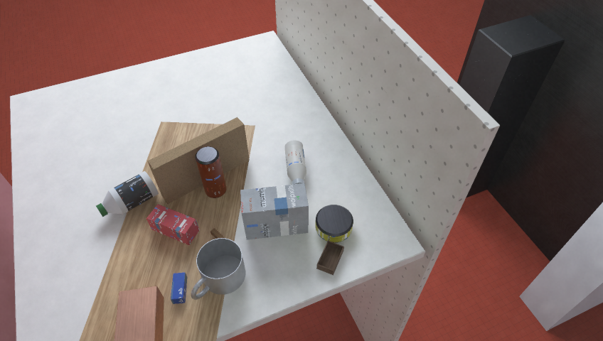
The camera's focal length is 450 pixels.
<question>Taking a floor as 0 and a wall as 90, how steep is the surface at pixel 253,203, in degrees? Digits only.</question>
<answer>0</answer>
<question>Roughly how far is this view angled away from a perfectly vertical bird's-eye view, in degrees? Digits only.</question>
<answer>39</answer>
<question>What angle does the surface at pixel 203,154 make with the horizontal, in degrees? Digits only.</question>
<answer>0</answer>
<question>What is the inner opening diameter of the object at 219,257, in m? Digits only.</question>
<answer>0.09</answer>
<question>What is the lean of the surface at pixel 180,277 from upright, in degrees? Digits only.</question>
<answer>90</answer>
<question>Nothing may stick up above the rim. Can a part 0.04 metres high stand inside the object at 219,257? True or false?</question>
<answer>true</answer>
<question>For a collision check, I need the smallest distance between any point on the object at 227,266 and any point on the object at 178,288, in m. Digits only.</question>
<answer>0.02</answer>
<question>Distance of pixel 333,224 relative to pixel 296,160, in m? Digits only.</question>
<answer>0.19</answer>
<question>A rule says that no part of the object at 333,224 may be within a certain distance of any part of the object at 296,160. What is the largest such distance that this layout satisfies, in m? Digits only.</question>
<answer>0.08</answer>
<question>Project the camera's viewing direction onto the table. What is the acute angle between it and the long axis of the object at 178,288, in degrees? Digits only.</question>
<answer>5</answer>
